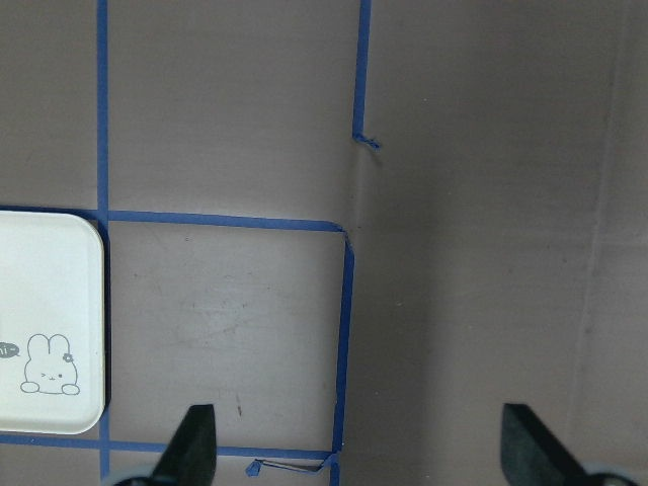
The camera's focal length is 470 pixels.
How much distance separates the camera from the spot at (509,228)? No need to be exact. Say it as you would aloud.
forty-six centimetres
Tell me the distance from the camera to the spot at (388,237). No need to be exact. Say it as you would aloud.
forty-six centimetres
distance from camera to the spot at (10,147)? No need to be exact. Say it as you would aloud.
forty-four centimetres
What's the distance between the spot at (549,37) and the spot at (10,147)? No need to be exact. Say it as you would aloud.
fifty-one centimetres
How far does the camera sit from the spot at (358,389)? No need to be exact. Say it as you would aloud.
forty-eight centimetres
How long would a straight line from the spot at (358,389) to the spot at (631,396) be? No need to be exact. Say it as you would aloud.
twenty-eight centimetres
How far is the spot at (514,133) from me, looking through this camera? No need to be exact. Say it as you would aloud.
forty-four centimetres
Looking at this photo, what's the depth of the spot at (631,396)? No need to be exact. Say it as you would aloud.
forty-eight centimetres
